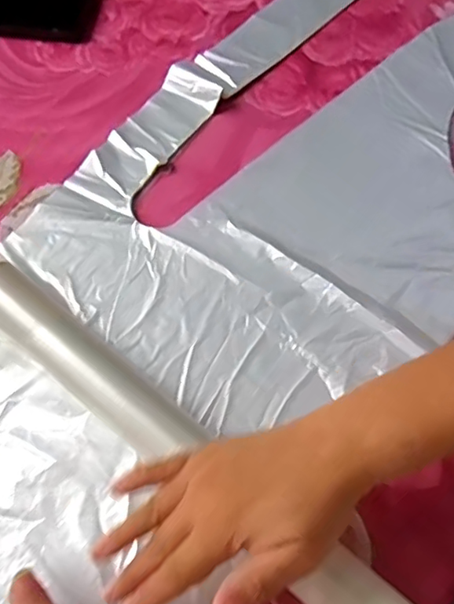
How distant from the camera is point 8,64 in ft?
1.669

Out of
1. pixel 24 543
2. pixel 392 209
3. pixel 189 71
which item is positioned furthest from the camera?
pixel 189 71

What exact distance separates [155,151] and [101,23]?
0.150 meters

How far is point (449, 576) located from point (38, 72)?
50.3cm

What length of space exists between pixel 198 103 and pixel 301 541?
1.179ft

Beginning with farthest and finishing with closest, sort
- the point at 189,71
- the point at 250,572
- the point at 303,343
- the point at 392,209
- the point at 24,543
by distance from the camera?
the point at 189,71, the point at 392,209, the point at 303,343, the point at 24,543, the point at 250,572

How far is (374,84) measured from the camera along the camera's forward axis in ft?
1.596

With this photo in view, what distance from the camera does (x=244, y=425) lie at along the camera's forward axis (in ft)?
1.203

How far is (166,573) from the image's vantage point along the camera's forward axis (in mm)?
264

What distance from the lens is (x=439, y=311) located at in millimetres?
401

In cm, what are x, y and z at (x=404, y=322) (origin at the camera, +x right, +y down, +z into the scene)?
(12.3, 1.5, 39.5)

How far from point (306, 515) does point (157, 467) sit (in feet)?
0.296

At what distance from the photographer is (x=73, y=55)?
1.686ft

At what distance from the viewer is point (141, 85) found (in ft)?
1.620

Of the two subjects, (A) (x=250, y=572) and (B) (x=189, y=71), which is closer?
(A) (x=250, y=572)

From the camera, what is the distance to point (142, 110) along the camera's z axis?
48.1cm

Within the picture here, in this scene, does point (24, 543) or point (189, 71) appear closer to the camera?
point (24, 543)

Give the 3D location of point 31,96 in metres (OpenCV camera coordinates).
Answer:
(-0.166, -0.172, 0.496)

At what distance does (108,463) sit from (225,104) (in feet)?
0.996

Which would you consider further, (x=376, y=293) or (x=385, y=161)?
(x=385, y=161)

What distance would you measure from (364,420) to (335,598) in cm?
11.0

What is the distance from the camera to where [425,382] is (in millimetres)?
277

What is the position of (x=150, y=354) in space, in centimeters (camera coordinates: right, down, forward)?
(-5.4, 3.7, 39.2)
